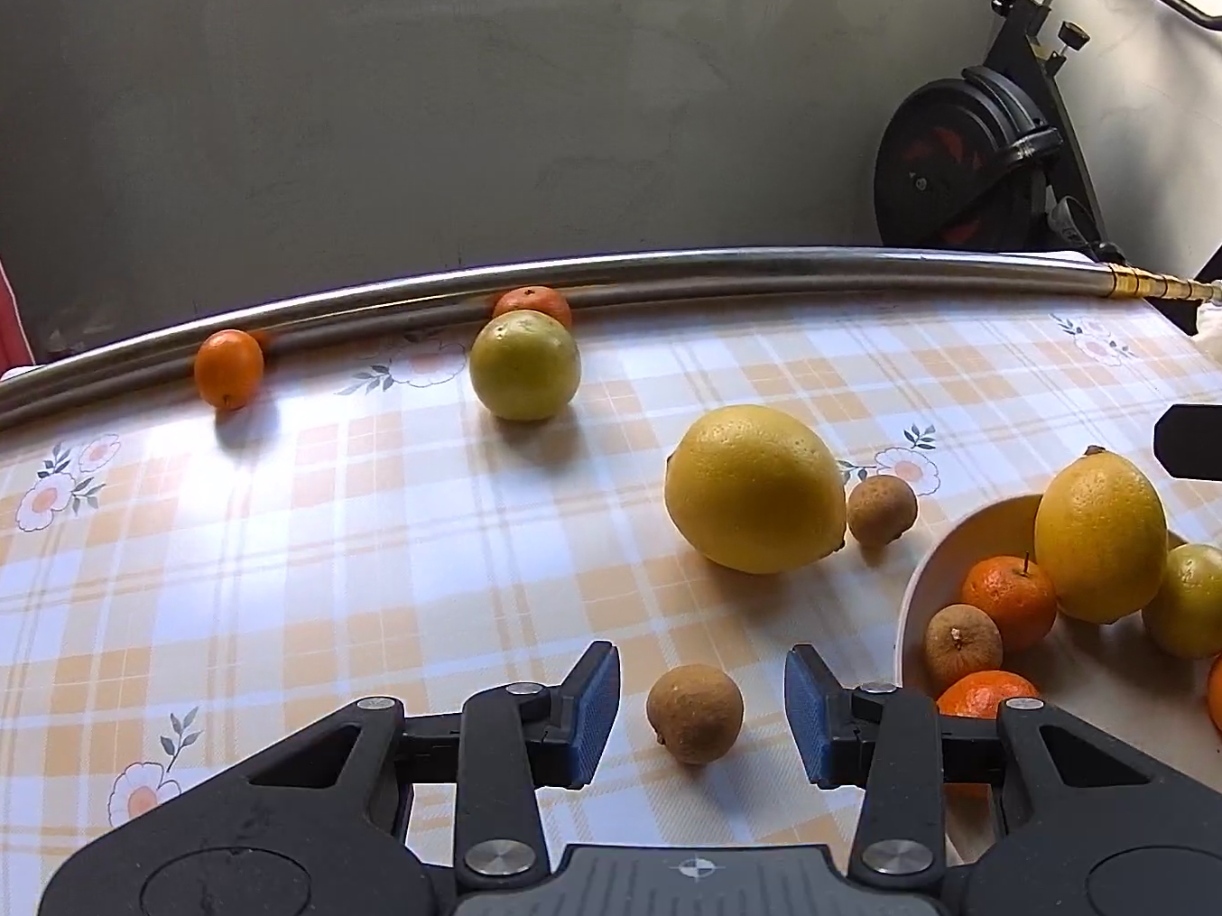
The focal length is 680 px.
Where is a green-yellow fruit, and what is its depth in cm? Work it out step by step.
Pixel: (524, 365)
Edge pixels: (524, 309), (524, 422)
Size in pixels = 422 - 309 = 113 px
Physical size ~ 4.6 cm
Distance from the camera = focal length * physical size / size in pixels = 680 * 4.6 / 113 = 27.7 cm
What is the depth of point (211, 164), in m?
0.90
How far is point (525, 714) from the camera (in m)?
0.10
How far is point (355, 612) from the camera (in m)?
0.21
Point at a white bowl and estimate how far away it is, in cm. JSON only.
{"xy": [1118, 702], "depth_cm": 21.0}
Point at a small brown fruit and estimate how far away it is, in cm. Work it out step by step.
Pixel: (694, 713)
Edge pixels: (658, 741), (736, 683)
Size in pixels = sqrt((736 - 658)**2 + (741 - 683)**2) = 97 px
Physical size ~ 2.7 cm
Distance from the camera = focal length * physical size / size in pixels = 680 * 2.7 / 97 = 18.9 cm
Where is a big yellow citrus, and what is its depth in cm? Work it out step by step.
Pixel: (754, 487)
Edge pixels: (663, 490), (845, 490)
Size in pixels = 845 - 663 = 182 px
Physical size ~ 5.9 cm
Distance from the camera = focal length * physical size / size in pixels = 680 * 5.9 / 182 = 22.0 cm
